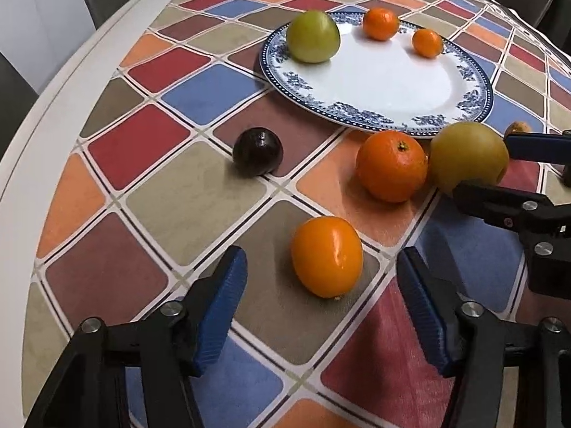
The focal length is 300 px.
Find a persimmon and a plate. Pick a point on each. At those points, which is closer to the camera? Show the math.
Persimmon: pixel (327, 256), depth ≈ 11.9 cm
Plate: pixel (421, 128), depth ≈ 19.3 cm
Comparison: 11.9 < 19.3
Answer: persimmon
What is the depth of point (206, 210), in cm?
15.6
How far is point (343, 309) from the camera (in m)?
0.129
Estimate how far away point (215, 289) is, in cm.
8.8
